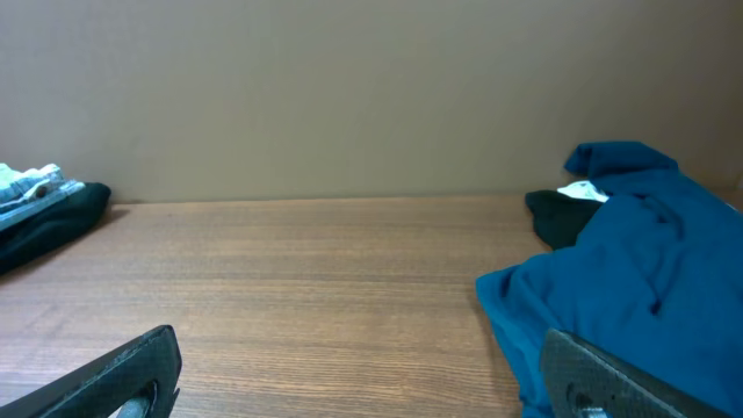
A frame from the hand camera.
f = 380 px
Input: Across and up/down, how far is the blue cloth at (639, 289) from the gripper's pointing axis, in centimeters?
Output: Shift 24.8 cm to the right and 13.9 cm down.
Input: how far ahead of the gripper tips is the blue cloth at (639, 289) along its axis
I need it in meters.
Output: 0.211 m more.
